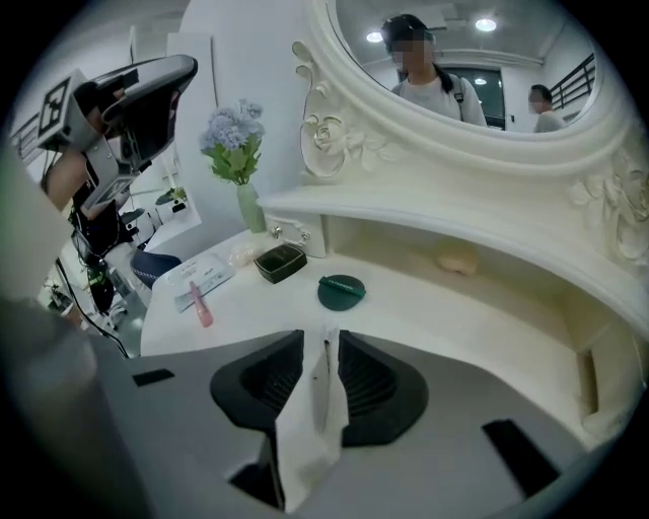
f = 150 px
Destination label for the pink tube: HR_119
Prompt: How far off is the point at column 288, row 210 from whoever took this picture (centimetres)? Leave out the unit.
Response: 22.7

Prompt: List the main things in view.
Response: Mirror, white vanity table, flowers in a vase, pink tube, white packet, dark square case, dark green round item, beige puff, people reflected, gripper

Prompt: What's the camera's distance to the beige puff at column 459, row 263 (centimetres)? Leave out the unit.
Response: 16.4

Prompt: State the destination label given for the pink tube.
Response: HR_119

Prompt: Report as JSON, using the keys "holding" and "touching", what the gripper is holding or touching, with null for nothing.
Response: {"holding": null, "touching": null}

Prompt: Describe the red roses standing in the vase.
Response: The flowers are bluish-purple, not red roses.

